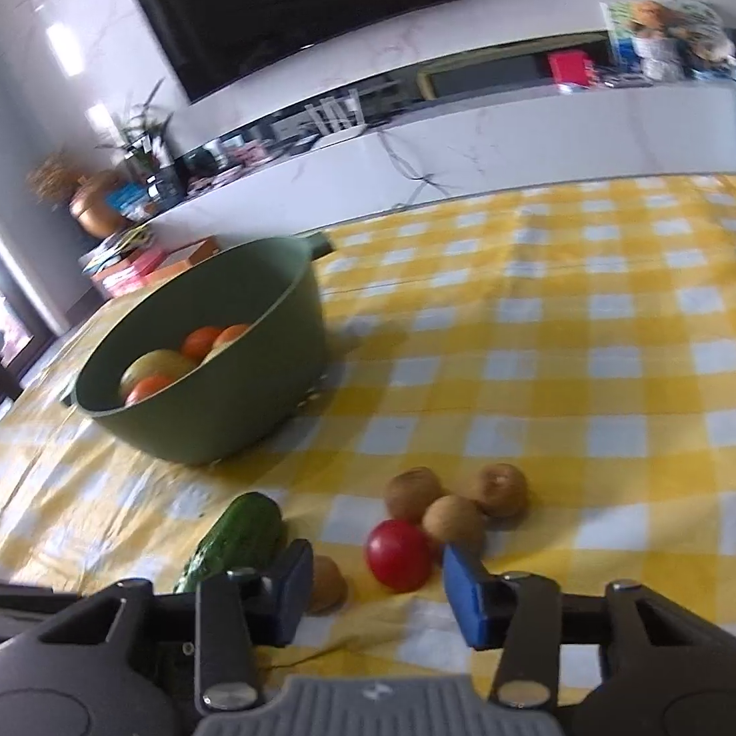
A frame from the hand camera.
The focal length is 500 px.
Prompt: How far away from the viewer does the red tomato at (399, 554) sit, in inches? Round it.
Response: 8 in

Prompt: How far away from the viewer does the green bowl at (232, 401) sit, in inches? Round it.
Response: 11 in

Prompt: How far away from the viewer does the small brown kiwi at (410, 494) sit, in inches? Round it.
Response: 9 in

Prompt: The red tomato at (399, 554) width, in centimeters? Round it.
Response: 3 cm

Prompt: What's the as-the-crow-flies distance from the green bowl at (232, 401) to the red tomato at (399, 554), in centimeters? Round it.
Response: 13 cm

